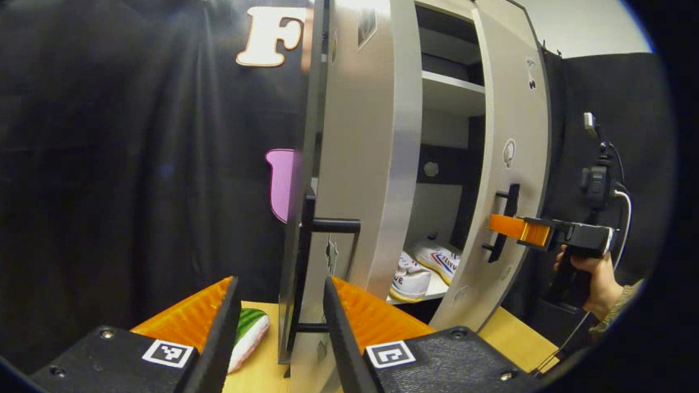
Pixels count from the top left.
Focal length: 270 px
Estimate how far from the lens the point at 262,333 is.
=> About 52.8 cm.
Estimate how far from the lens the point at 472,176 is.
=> About 73.9 cm.
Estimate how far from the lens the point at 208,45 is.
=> About 63.5 cm.
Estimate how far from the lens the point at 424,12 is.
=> About 38.4 cm.
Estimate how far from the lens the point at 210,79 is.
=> About 67.2 cm.
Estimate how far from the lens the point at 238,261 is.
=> About 84.9 cm.
